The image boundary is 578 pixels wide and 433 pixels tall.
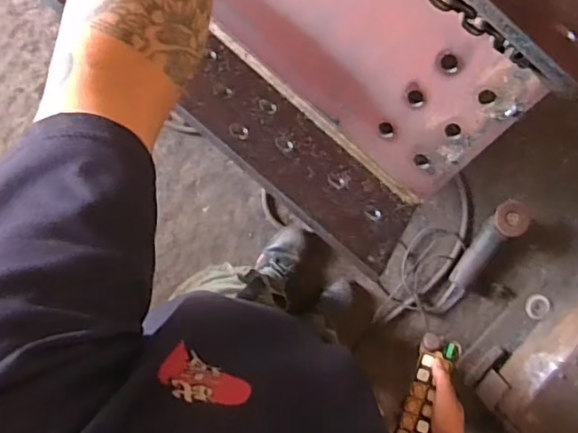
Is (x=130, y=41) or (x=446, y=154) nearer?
(x=130, y=41)

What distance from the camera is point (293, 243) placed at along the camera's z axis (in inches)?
57.90

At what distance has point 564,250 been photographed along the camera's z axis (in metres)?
1.505

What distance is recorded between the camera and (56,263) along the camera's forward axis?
255 mm

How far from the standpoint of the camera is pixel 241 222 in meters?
1.517

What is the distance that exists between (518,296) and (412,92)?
0.861 m

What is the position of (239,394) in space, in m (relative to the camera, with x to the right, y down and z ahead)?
(-0.025, 0.090, 0.296)

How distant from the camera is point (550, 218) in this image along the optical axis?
1.597m

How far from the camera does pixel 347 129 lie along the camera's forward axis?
3.009 ft

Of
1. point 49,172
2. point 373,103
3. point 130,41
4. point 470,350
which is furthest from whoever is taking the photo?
point 470,350

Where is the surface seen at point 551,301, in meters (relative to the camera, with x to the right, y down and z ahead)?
(0.712, 0.229, 1.499)

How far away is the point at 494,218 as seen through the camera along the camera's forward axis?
1440 mm

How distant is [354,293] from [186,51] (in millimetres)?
1211

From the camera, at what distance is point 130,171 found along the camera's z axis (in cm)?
32.9

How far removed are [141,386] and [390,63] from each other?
687 mm

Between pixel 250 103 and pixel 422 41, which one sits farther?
pixel 250 103

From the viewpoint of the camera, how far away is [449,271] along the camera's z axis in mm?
1487

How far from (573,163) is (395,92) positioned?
996mm

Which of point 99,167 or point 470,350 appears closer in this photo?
point 99,167

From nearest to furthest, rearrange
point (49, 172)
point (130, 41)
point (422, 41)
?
1. point (49, 172)
2. point (130, 41)
3. point (422, 41)

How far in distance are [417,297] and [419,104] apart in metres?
0.791

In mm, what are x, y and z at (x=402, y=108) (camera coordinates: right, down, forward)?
(173, -164, 858)

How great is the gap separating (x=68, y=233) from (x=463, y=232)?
1.348m
